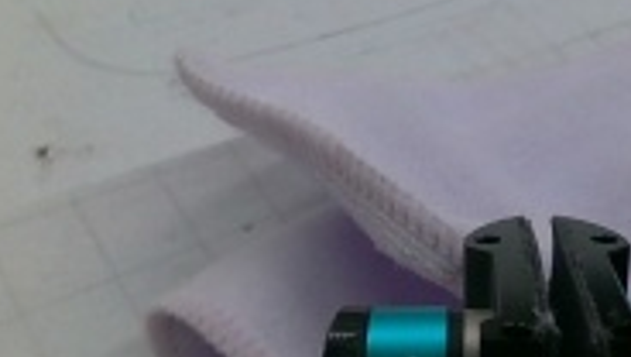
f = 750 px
The real-world distance between point <190, 180> and point <550, 66> is approximately 11 cm.
The estimated depth of point <238, 217> from the camera is 19 cm.
Point <156, 139> and point <238, 217> are 3 cm apart.
